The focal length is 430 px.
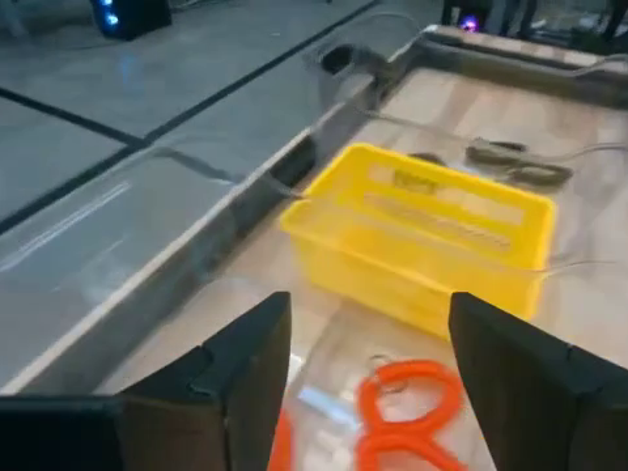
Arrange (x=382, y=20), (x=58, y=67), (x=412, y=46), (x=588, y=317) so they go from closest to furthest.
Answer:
(x=588, y=317) < (x=412, y=46) < (x=58, y=67) < (x=382, y=20)

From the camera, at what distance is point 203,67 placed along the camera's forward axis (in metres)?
2.713

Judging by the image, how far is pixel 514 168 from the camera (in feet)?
1.311

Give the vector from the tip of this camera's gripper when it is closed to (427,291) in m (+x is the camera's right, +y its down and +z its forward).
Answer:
(0.048, 0.011, 0.127)

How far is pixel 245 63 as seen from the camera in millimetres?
2750

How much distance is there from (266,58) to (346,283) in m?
2.846

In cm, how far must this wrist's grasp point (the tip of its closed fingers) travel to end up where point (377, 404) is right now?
14.7

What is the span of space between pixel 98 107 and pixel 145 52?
78.5 centimetres

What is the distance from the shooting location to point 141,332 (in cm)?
27.5

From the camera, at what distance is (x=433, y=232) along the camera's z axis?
0.335m

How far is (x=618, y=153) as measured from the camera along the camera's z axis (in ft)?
1.423

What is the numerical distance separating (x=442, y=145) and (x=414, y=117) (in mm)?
67

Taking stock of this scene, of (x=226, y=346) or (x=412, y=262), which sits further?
(x=412, y=262)

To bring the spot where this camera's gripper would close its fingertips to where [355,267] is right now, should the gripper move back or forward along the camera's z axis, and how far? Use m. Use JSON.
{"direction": "forward", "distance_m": 0.148}

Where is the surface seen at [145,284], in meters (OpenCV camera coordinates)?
(-0.109, 0.032, 0.281)

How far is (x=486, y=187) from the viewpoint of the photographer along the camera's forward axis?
297 mm

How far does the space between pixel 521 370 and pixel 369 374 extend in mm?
189

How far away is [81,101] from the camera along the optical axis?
2346mm

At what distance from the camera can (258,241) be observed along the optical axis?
0.340 meters

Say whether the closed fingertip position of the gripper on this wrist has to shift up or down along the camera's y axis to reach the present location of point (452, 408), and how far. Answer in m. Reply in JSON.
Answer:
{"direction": "down", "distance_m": 0.078}

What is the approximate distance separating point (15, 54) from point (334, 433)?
3.439 metres

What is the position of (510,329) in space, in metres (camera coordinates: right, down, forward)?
(0.038, 0.018, 0.080)

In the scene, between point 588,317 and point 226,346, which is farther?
point 588,317

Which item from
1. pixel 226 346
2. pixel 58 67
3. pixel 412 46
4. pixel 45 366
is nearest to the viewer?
pixel 226 346

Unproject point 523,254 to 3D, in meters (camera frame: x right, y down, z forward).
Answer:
(0.139, 0.013, 0.272)

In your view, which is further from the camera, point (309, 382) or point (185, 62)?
point (185, 62)

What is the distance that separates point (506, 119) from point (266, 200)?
0.311m
